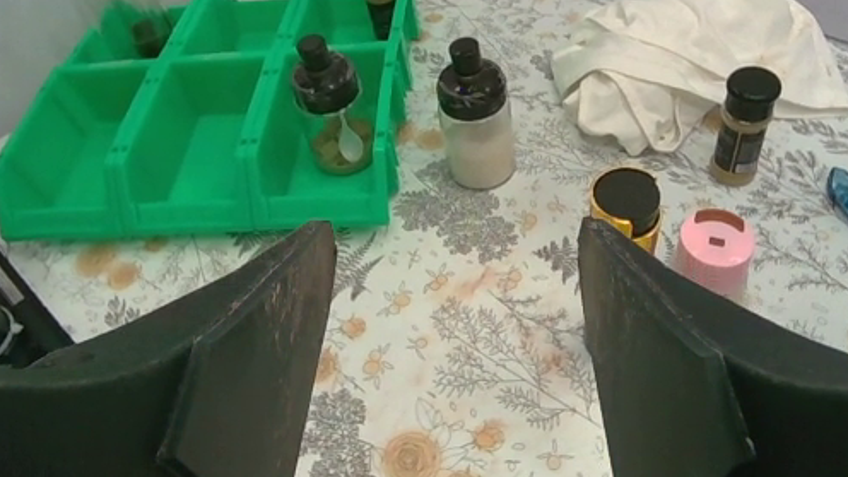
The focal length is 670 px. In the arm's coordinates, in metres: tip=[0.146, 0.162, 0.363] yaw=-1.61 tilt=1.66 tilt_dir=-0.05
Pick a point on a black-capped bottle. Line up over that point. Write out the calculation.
Black-capped bottle: at (472, 94)
Going straight down, the gripper lands: below the image
Gap right in the image: about -0.020 m
Gap up in the image: about 0.326 m
Image right, in the arm's axes = (cos(yaw), sin(yaw)) = (cos(-1.61), sin(-1.61)) = (-0.039, -0.999)
Image up, in the arm's axes = (-sin(yaw), cos(yaw)) = (0.999, -0.039)
Move = gap right * image right + gap up * image up = -0.020 * (-0.039, -0.999) + 0.326 * (0.999, -0.039) = (0.326, 0.007) m
Target = tip + move = (0.146, 0.162) + (0.326, 0.007) = (0.472, 0.169) m
Length of the move = sqrt(0.326^2 + 0.007^2) = 0.326 m
Lined up before moving (within 0.02 m)? 0.326 >= 0.02, so no
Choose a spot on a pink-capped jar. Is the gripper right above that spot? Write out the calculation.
Pink-capped jar: at (717, 245)
Going straight down, the gripper lands: below the image
Gap right in the image: about 0.134 m
Gap up in the image: about 0.166 m
Image right, in the arm's axes = (cos(yaw), sin(yaw)) = (cos(-1.61), sin(-1.61)) = (-0.039, -0.999)
Image up, in the arm's axes = (-sin(yaw), cos(yaw)) = (0.999, -0.039)
Move = gap right * image right + gap up * image up = 0.134 * (-0.039, -0.999) + 0.166 * (0.999, -0.039) = (0.161, -0.140) m
Target = tip + move = (0.146, 0.162) + (0.161, -0.140) = (0.307, 0.022) m
Length of the move = sqrt(0.161^2 + (-0.140)^2) = 0.213 m
Lined up (within 0.02 m)? 0.213 >= 0.02, so no
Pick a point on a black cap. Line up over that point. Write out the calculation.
Black cap: at (754, 89)
Going straight down, the gripper lands: below the image
Gap right in the image: about 0.201 m
Gap up in the image: about 0.311 m
Image right, in the arm's axes = (cos(yaw), sin(yaw)) = (cos(-1.61), sin(-1.61)) = (-0.039, -0.999)
Image up, in the arm's axes = (-sin(yaw), cos(yaw)) = (0.999, -0.039)
Move = gap right * image right + gap up * image up = 0.201 * (-0.039, -0.999) + 0.311 * (0.999, -0.039) = (0.303, -0.213) m
Target = tip + move = (0.146, 0.162) + (0.303, -0.213) = (0.449, -0.051) m
Length of the move = sqrt(0.303^2 + (-0.213)^2) = 0.370 m
Lined up before moving (within 0.02 m)? 0.370 >= 0.02, so no
